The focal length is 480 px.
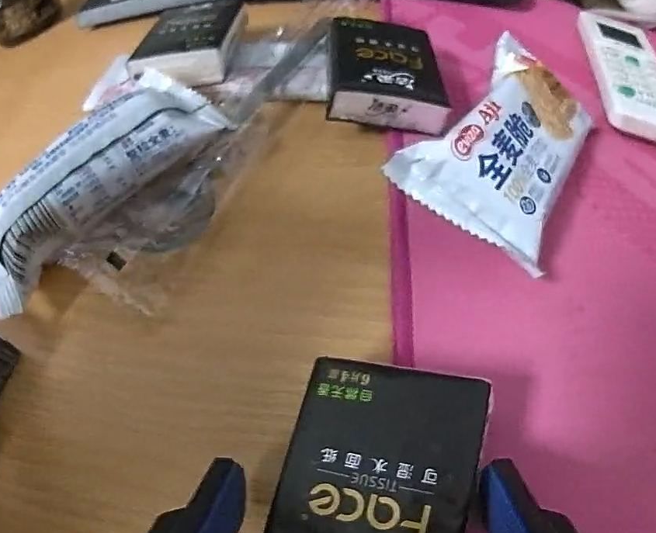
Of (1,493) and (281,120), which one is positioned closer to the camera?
(1,493)

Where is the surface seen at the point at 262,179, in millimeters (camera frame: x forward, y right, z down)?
(190, -27, -35)

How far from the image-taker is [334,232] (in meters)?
0.173

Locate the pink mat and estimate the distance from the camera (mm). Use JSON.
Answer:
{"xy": [633, 327], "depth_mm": 142}

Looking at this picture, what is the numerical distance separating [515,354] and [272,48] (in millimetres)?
190

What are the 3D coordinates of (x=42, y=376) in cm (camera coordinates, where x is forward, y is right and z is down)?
(14.7, -10.4, 3.5)

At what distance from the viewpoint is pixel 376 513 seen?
9.7cm

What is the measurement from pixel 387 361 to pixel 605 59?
0.201 meters

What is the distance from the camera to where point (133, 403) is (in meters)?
0.140

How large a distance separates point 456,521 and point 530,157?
0.394 feet

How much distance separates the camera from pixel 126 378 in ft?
0.477

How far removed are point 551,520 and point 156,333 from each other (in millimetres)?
131

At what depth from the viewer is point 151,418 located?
0.137 metres

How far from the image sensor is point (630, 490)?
112 mm

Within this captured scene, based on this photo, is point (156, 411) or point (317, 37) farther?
point (317, 37)

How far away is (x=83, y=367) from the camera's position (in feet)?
0.487

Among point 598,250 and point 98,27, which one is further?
point 98,27

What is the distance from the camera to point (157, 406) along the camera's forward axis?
0.139 meters
